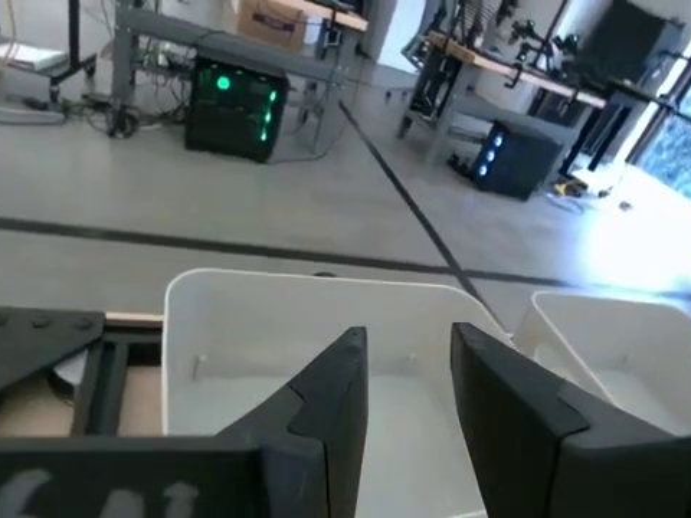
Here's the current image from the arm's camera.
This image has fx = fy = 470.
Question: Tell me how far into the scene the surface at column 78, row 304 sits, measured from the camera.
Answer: Roughly 1.41 metres from the viewpoint.

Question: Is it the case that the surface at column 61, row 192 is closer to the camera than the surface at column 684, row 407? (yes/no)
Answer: No.

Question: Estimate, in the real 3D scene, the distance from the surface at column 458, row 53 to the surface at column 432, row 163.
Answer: I'd say 0.80 metres.

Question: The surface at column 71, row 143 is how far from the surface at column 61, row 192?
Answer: My estimate is 0.44 metres.

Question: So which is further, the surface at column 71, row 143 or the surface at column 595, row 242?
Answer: The surface at column 595, row 242 is further.

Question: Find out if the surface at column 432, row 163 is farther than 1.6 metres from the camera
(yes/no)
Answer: Yes.

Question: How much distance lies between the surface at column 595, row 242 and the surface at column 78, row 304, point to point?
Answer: Close to 3.29 metres.

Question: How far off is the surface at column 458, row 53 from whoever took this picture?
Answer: The depth is 3.23 metres.

